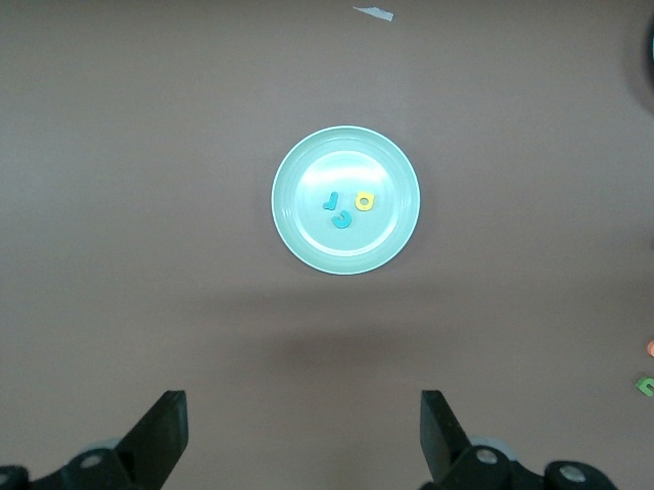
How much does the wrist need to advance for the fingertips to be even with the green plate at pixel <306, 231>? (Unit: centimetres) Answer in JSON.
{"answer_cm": 39}
